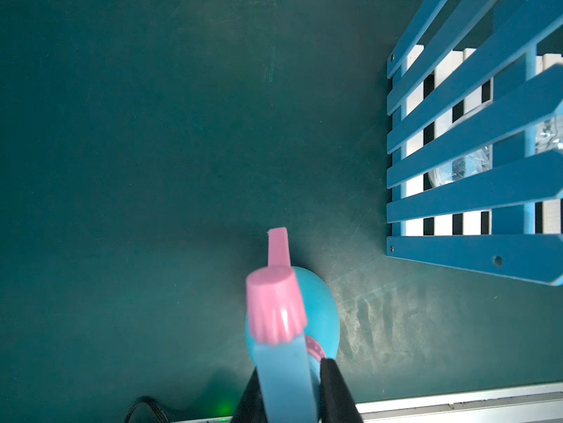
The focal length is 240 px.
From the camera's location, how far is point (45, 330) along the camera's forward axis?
0.840 ft

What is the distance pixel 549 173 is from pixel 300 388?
12.8 cm

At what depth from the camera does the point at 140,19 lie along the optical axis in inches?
10.40

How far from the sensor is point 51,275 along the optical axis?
0.842ft

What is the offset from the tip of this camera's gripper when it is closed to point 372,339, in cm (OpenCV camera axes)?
(9.3, 7.8, 15.4)

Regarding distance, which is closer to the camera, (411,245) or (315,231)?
(411,245)

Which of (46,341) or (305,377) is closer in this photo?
(305,377)

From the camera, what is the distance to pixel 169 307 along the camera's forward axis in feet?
0.832

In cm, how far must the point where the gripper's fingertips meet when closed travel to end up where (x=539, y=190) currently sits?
12.3

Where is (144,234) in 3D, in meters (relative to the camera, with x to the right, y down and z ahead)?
(-0.140, 0.023, 0.256)

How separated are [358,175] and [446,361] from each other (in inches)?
8.62

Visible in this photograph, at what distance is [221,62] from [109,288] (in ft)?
0.816

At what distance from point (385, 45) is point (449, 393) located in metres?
0.371

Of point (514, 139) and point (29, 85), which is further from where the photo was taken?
point (29, 85)

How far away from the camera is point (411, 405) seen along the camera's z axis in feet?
0.801

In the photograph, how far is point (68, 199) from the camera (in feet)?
0.848

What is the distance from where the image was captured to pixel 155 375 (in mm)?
253

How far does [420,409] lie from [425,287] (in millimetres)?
127

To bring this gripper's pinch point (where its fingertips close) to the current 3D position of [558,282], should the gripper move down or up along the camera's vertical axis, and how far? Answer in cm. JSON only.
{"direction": "up", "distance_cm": 2.5}

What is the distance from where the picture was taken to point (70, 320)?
0.839 feet

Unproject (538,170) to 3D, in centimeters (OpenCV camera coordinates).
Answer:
(11.4, -1.7, 9.6)

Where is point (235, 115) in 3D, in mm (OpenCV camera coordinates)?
(-47, -94, 258)

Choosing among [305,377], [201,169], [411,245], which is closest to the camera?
[305,377]

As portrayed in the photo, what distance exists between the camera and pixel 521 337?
244 millimetres

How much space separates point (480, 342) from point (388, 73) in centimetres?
29.7

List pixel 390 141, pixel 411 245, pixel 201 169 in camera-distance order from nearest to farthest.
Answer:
1. pixel 411 245
2. pixel 390 141
3. pixel 201 169

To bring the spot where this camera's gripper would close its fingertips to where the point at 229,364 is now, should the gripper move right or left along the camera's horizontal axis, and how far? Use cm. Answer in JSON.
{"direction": "left", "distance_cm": 6.2}
